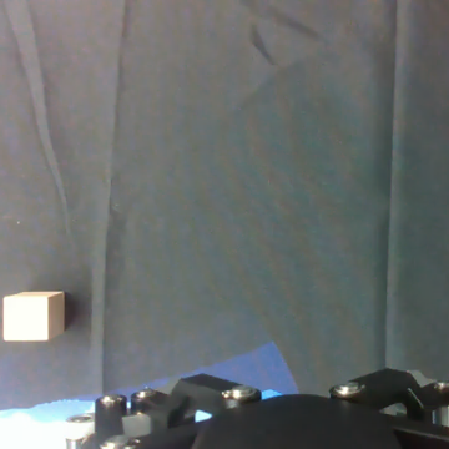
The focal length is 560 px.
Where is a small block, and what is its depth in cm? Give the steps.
Pixel: (31, 316)
Edge pixels: (33, 292), (33, 341)
Size in the image = 341 - 292 = 49 px
Real size ≈ 3.3 cm
Distance from the camera = focal length × real size / size in the image = 560 × 3.3 / 49 = 37.7 cm
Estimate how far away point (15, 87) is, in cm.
40.8
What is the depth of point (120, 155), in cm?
40.9
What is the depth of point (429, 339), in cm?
41.4
